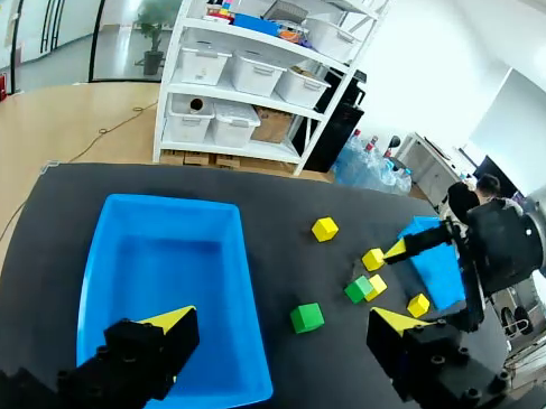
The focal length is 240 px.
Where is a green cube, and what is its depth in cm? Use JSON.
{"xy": [307, 317], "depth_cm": 28.1}
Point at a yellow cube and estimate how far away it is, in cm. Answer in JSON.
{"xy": [324, 230], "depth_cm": 41.0}
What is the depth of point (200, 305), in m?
0.26
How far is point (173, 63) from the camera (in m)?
0.95
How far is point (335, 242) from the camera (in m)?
0.44
